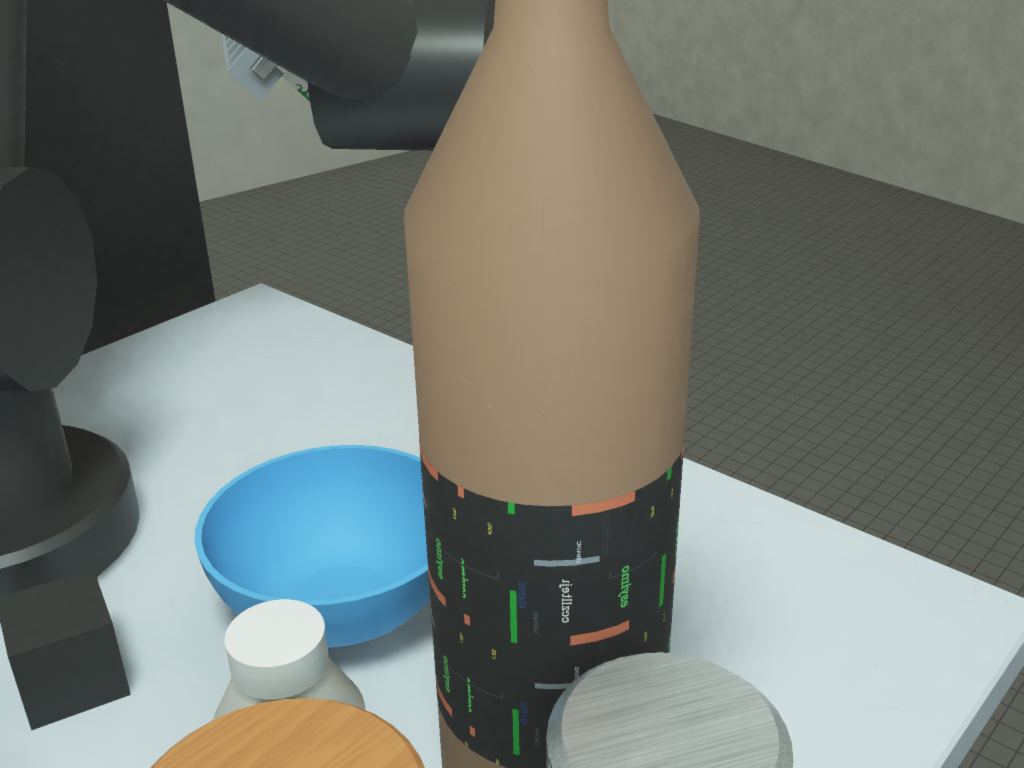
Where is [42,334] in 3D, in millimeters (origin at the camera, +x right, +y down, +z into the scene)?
(-210, -22, 496)

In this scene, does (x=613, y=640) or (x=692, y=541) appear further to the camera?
(x=692, y=541)

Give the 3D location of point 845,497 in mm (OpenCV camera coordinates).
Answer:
(612, 208, 2033)

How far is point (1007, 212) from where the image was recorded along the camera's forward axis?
10.548 feet

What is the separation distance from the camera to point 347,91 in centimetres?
66.9

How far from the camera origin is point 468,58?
66.1cm

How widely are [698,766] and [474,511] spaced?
10.1 centimetres

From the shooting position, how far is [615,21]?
4.235m

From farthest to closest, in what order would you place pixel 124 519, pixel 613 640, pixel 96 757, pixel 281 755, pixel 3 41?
pixel 124 519 > pixel 3 41 > pixel 96 757 > pixel 613 640 > pixel 281 755

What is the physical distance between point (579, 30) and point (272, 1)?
356 mm

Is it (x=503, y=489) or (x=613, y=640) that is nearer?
(x=503, y=489)

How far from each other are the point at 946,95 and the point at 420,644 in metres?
3.194

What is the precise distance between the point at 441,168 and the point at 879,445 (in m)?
2.023

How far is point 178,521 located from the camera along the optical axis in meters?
0.589

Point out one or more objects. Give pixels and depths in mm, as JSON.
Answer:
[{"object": "bowl", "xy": [323, 538], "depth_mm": 556}]

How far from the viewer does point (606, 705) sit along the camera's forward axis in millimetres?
306

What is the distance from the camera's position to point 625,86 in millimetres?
302

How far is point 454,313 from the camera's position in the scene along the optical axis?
1.022 feet
